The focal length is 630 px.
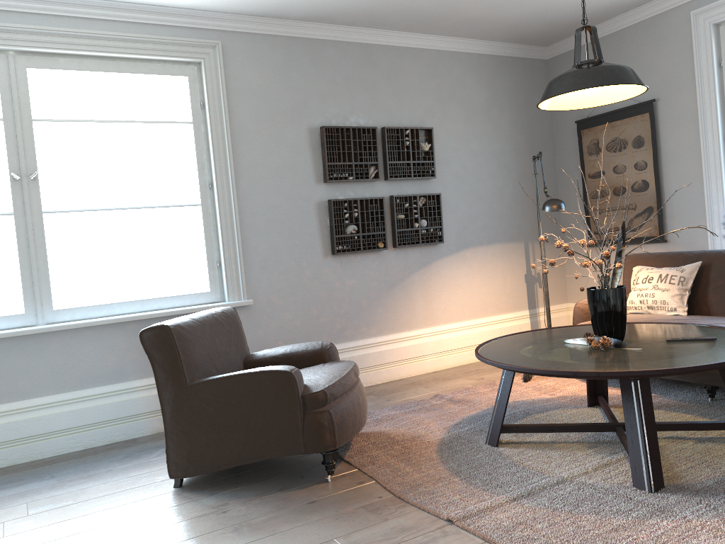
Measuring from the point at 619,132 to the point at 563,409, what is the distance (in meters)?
2.72

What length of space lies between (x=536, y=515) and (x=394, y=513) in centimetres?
54

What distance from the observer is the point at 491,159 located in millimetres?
5528

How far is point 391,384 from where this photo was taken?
4.80m

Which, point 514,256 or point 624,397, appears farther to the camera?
point 514,256

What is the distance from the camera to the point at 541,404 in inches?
147

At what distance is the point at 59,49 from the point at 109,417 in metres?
2.27

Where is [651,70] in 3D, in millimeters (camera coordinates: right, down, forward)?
(2291, -1567, 4986)

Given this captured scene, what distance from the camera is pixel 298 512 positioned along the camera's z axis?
2.59m

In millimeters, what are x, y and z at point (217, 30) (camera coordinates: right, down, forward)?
(-998, -1639, 4328)

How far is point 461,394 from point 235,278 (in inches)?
67.8

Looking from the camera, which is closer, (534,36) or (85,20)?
(85,20)

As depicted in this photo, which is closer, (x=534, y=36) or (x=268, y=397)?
(x=268, y=397)

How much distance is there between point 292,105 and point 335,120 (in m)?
0.36

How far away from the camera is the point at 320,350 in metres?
3.47

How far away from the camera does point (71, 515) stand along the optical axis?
279cm

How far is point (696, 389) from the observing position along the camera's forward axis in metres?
3.83

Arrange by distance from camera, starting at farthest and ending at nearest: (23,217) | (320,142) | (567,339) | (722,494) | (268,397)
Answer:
(320,142), (23,217), (567,339), (268,397), (722,494)

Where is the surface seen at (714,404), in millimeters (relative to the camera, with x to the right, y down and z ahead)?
(1955, 755, 3484)

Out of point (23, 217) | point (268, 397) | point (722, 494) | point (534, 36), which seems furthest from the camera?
point (534, 36)

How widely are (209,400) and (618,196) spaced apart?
394 cm

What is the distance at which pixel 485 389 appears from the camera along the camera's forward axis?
167 inches

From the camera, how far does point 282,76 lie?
456cm
